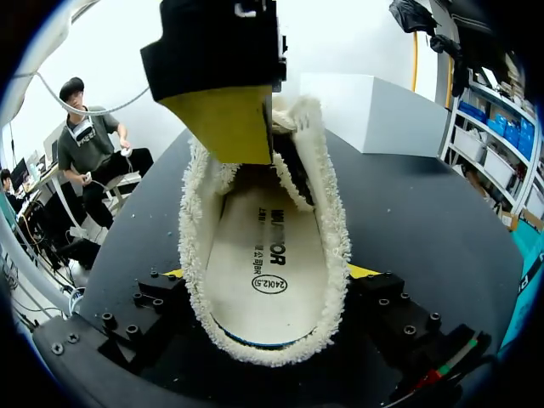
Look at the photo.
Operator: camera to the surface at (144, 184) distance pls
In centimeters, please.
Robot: 21.3 centimeters
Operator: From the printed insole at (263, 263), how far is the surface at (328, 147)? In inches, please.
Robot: 10.3 inches
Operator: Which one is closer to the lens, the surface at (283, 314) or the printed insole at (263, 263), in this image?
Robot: the surface at (283, 314)
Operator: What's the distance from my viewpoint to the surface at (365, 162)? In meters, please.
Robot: 0.253 meters
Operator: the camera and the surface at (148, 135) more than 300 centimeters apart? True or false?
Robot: false
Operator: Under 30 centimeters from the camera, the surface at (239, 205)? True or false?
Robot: true
